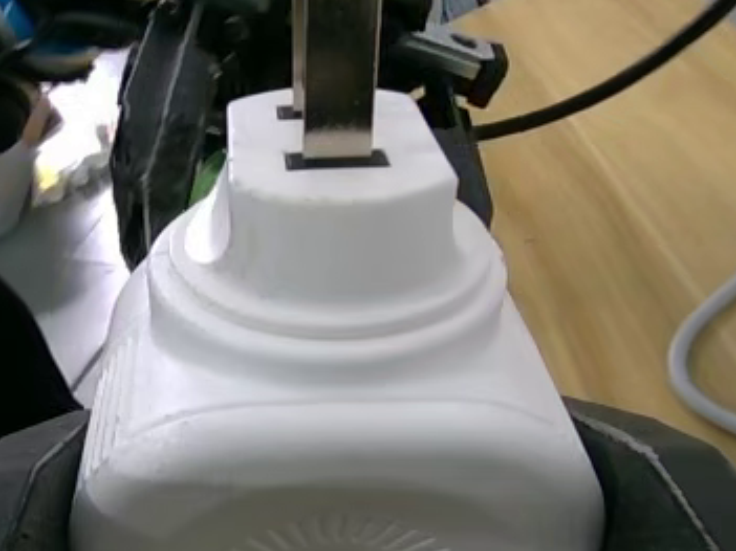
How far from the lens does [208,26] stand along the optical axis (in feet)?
0.58

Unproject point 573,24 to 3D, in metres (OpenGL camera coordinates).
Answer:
(0.132, 0.164, -0.573)

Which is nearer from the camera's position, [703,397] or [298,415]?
[298,415]

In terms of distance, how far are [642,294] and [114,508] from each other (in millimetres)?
353

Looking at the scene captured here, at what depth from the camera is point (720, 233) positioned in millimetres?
405

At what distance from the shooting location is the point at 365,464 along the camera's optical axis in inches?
2.91

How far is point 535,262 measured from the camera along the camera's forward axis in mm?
430

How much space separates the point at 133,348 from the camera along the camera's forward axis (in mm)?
85

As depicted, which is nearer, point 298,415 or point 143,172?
point 298,415

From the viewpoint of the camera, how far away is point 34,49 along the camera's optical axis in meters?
0.32

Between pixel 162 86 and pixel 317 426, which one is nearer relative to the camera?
pixel 317 426

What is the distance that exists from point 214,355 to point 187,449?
0.034 ft

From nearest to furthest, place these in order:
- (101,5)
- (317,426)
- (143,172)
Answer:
(317,426) < (143,172) < (101,5)

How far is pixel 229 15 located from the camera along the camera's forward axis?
176 millimetres

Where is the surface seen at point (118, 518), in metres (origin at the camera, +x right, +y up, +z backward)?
(-0.023, -0.023, -0.073)

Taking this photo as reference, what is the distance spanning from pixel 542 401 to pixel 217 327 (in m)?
0.03

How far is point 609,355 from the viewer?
375 mm

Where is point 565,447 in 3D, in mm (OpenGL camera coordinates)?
(19, -17, -80)

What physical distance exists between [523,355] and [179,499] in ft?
0.12

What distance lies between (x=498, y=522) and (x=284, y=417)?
2.4 centimetres

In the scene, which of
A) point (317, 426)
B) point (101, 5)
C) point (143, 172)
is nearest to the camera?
point (317, 426)

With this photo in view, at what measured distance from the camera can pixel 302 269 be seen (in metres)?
0.08
